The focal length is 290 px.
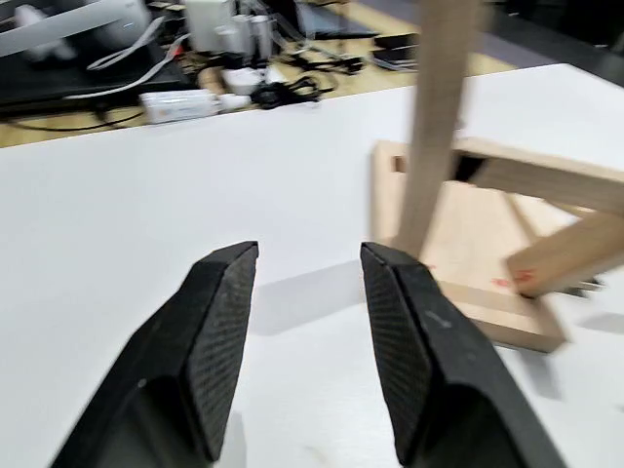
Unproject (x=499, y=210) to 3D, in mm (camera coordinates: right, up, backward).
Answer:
(195, 32, -305)

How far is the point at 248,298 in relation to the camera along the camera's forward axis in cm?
8.9

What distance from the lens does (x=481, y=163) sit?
0.526 feet

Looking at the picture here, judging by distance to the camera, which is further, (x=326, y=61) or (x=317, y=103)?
(x=326, y=61)

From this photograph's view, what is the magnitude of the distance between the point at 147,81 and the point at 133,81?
0.72 inches

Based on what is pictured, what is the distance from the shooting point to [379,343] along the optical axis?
3.14 inches

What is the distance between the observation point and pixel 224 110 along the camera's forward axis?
42.3cm

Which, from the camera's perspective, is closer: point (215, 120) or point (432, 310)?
point (432, 310)

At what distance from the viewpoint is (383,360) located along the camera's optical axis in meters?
0.076

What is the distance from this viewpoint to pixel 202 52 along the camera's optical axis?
51.4 centimetres

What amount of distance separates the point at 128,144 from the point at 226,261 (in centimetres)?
34.7

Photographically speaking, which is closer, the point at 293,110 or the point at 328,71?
the point at 293,110

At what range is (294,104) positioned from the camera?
459 millimetres

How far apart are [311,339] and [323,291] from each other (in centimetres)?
4.3

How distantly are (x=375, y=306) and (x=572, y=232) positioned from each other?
204 millimetres

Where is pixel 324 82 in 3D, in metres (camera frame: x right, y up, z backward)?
(0.026, 0.299, -0.557)

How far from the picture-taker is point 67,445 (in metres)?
0.042

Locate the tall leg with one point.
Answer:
[439,108]
